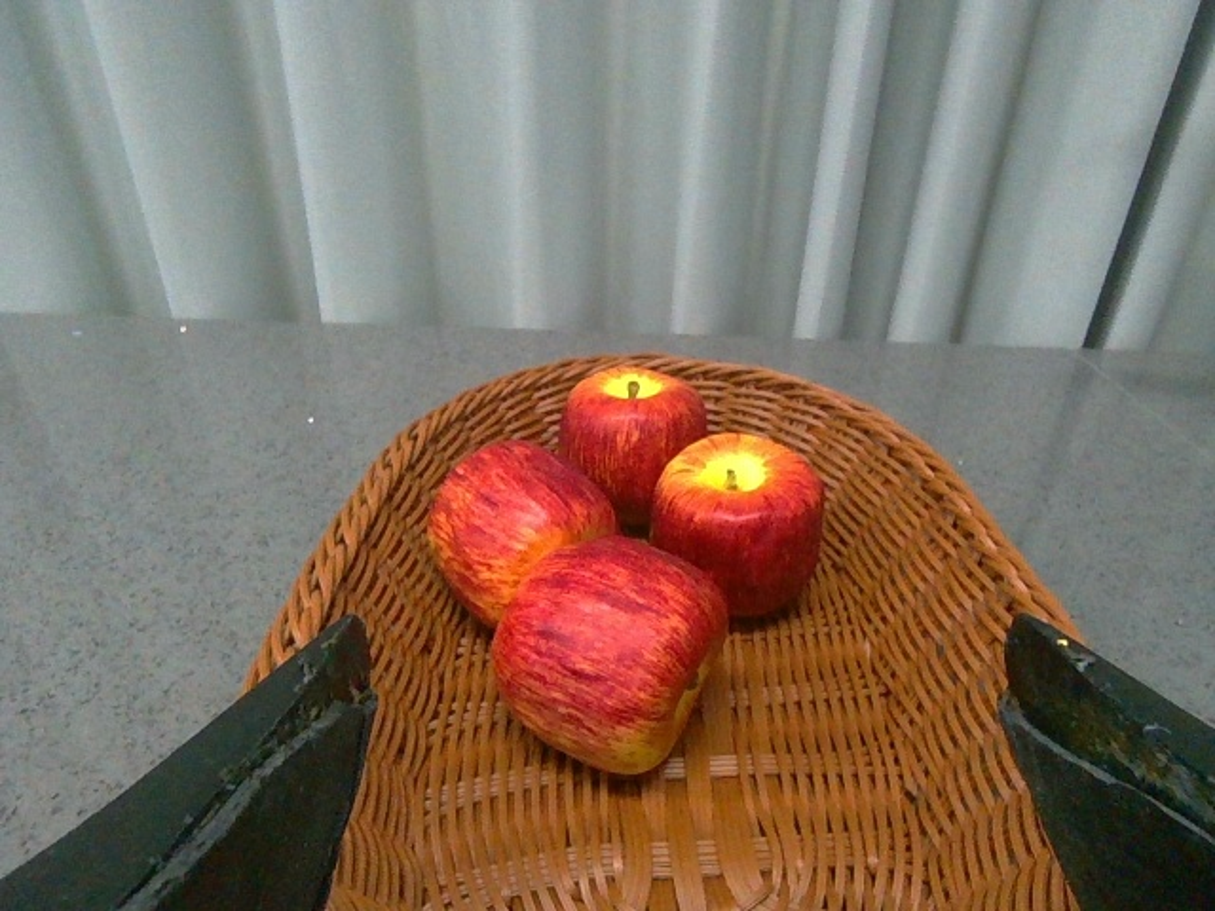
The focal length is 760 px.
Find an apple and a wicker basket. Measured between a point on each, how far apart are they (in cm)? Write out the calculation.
Apple: pixel (610, 636), depth ≈ 21.7 cm
Wicker basket: pixel (841, 773), depth ≈ 24.6 cm
Difference across the image ≈ 9.2 cm
Depth difference = 24.6 − 21.7 = 2.9 cm
Total distance = √(difference across the image² + depth difference²) = √(9.2² + 2.9²) = 9.6 cm
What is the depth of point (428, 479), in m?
0.32
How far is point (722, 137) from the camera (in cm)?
56.0
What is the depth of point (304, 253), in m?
0.64
